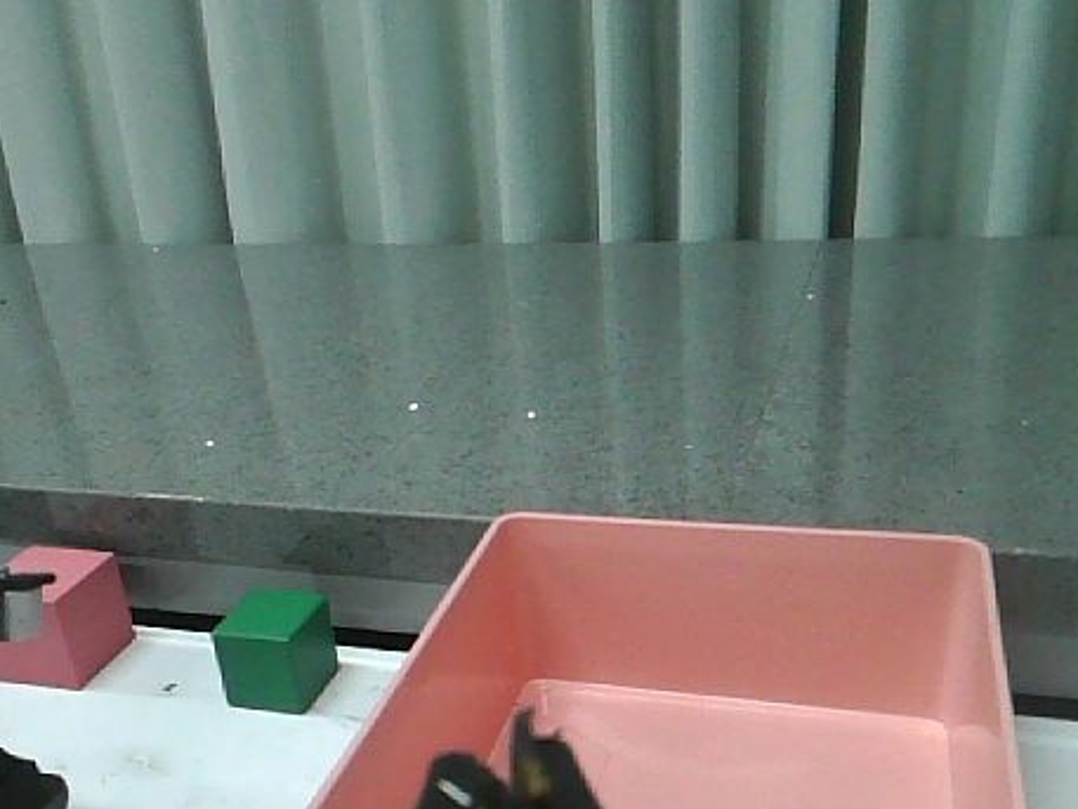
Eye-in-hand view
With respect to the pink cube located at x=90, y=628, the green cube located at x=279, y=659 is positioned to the right in the frame.
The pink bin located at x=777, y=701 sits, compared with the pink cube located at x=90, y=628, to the right in the photo.
